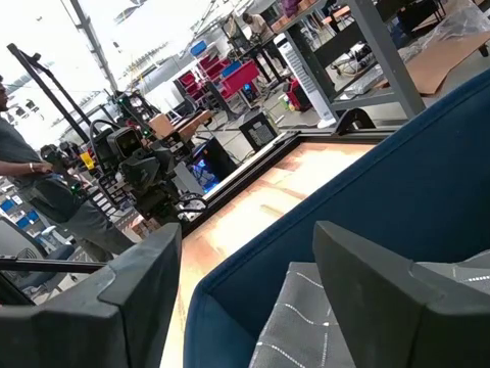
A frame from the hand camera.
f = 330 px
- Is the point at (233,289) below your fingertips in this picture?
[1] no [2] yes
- [2] yes
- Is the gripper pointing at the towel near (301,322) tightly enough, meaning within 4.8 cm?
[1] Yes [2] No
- [2] No
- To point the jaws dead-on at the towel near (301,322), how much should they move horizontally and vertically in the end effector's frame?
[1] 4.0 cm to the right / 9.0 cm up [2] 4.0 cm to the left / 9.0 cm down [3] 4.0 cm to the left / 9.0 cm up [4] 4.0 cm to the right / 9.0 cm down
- [4] 4.0 cm to the right / 9.0 cm down
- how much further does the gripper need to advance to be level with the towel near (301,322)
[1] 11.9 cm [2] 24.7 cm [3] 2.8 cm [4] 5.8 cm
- [4] 5.8 cm
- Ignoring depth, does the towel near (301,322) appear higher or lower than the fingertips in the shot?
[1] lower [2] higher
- [1] lower
